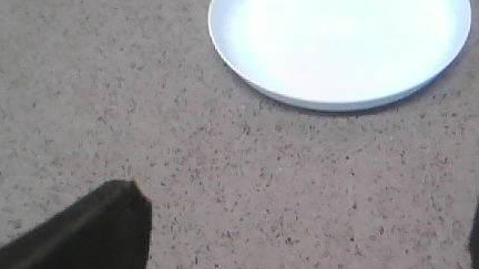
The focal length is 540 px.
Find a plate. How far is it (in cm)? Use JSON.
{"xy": [339, 22], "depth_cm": 40.3}
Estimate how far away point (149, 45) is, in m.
0.394
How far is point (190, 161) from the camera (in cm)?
32.6
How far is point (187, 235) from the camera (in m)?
0.293
